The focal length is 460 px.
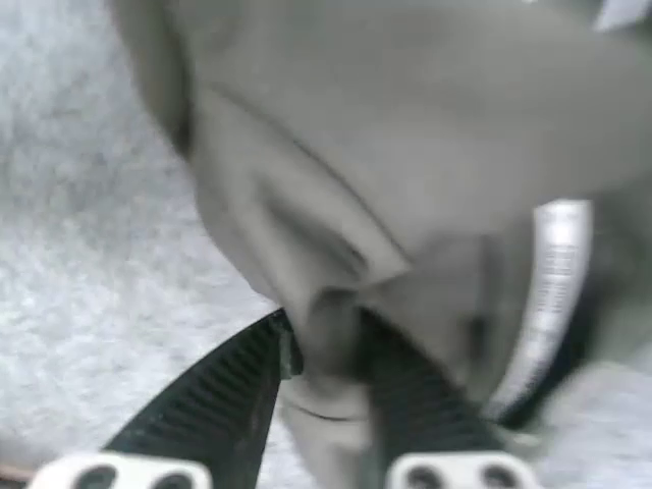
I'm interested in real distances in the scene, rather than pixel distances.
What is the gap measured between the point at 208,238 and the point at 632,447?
20.2 centimetres

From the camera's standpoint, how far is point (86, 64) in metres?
0.13

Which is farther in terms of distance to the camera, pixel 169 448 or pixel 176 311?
pixel 176 311

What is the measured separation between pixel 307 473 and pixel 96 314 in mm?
121

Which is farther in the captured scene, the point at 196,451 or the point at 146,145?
the point at 146,145

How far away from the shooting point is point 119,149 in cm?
14.5

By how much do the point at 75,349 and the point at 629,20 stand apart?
219 millimetres

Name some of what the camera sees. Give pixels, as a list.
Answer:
- shirt (429, 153)

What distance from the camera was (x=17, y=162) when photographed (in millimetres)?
150

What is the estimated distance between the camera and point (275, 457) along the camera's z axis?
0.22 m

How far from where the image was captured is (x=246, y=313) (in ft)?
0.58

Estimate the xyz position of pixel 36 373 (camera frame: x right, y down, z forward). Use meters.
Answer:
(-0.129, 0.055, 0.197)

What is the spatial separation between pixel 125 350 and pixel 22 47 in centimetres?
11.6

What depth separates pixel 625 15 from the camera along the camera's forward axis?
0.374 ft

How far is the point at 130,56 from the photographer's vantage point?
5.07 inches

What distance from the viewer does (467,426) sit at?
89mm

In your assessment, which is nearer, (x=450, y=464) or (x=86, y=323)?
(x=450, y=464)

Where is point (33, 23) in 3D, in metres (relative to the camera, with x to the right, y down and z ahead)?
(-0.085, -0.062, 0.127)
